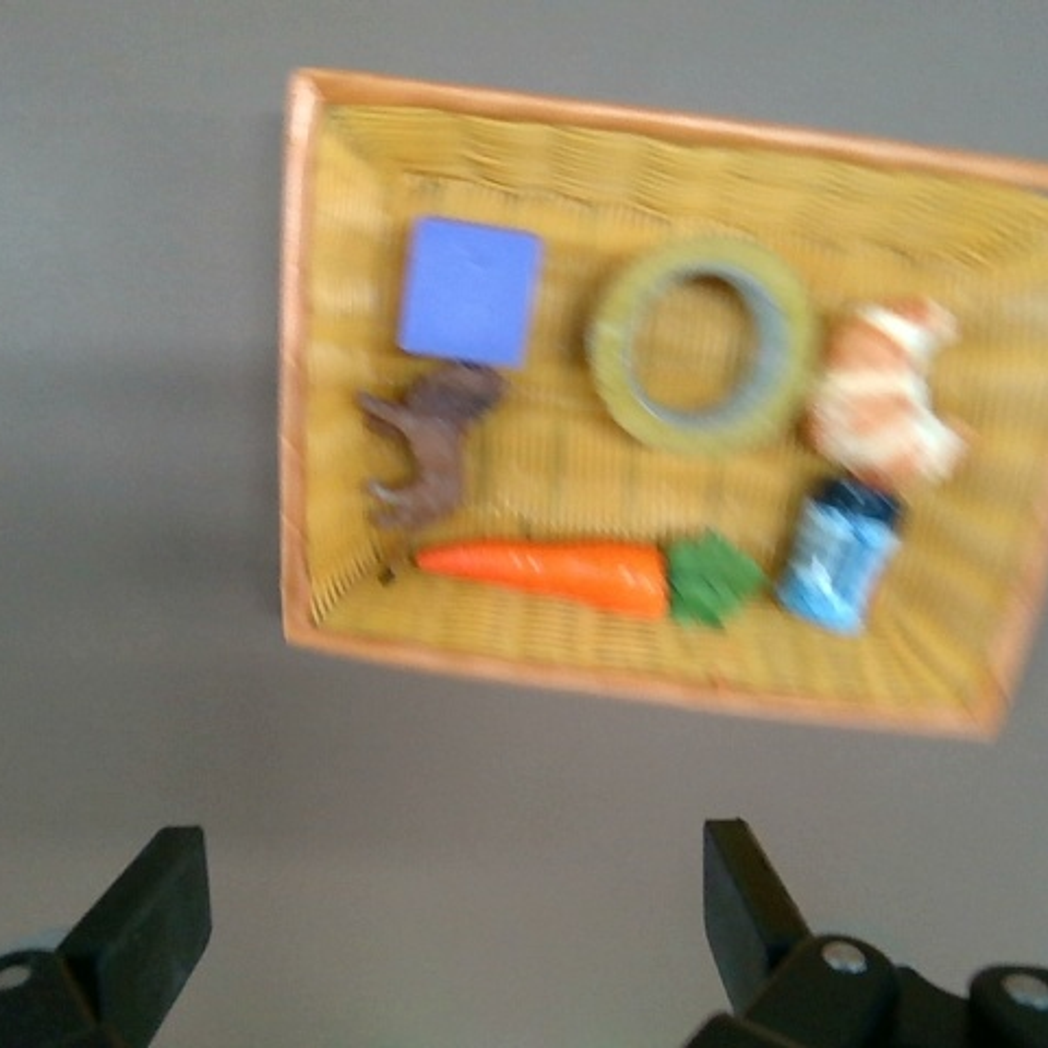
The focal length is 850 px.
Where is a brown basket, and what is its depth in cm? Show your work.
Location: (1025, 245)
Edge pixels: (644, 697), (719, 121)
Apparent size = √((719 − 644)² + (697 − 121)²) = 581 px
Actual size ≈ 28.6 cm
Depth = focal length × actual size ÷ apparent size = 850 × 28.6 ÷ 581 = 41.8 cm
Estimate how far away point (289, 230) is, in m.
0.394
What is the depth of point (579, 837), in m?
0.547
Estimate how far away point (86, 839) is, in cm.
55.7
